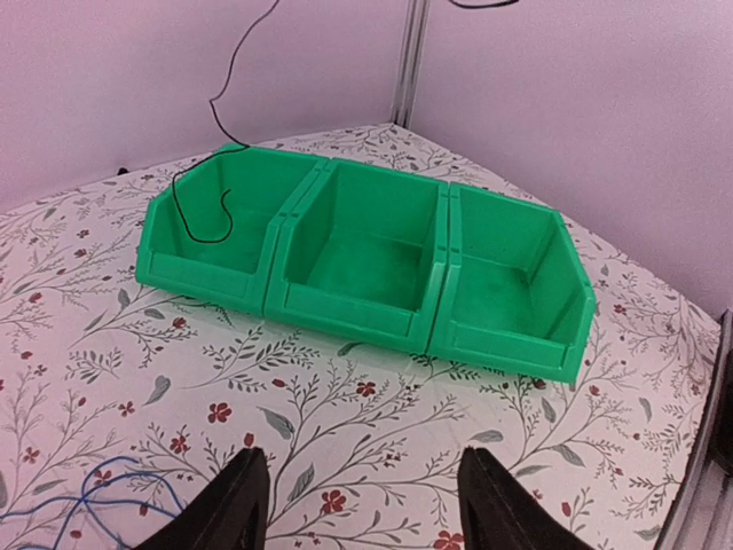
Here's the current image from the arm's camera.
> from the fingertips, is the green three-part plastic bin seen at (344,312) under 8.6 centimeters away
no
